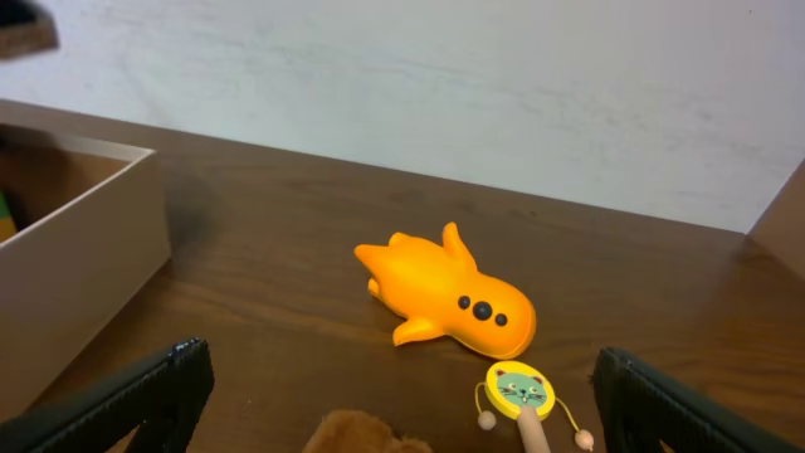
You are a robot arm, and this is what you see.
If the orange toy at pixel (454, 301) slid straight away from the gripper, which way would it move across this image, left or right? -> right
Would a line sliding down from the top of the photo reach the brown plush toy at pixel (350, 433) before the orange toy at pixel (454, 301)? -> no
